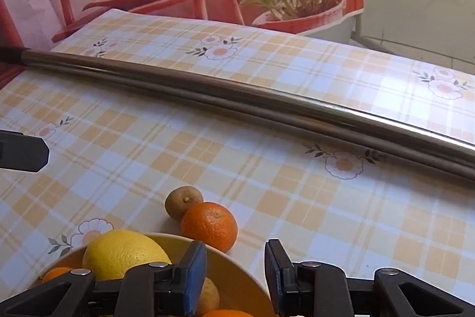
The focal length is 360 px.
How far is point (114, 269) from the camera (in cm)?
17.7
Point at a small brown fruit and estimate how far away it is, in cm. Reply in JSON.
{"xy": [182, 201], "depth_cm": 24.5}
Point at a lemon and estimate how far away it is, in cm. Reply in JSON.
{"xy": [124, 254], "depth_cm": 18.3}
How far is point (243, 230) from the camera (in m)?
0.25
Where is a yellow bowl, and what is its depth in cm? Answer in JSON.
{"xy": [246, 282], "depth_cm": 19.6}
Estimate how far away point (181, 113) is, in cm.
35.0
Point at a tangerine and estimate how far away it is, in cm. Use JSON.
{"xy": [210, 226], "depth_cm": 22.2}
